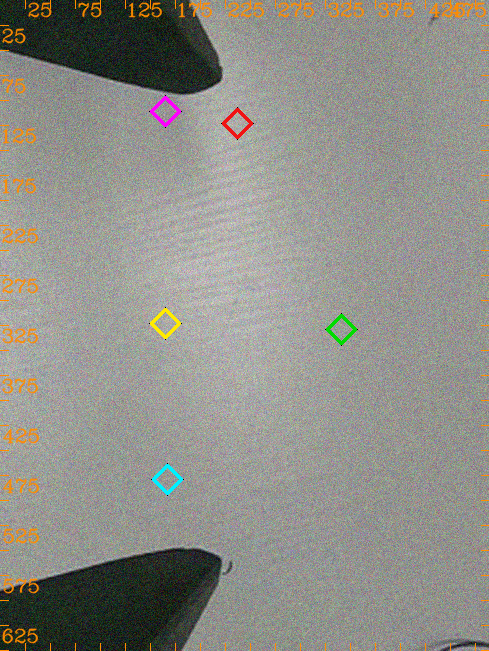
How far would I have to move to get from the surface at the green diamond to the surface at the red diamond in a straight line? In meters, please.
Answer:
approximately 0.101m
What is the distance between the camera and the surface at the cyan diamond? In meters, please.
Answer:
approximately 0.371m
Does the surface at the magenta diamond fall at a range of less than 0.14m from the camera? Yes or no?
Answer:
no
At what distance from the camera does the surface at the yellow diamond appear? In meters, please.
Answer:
approximately 0.344m
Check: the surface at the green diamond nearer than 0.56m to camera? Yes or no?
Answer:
yes
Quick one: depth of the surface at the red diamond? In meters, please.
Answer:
approximately 0.315m
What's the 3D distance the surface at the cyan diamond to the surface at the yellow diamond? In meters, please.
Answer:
approximately 0.078m
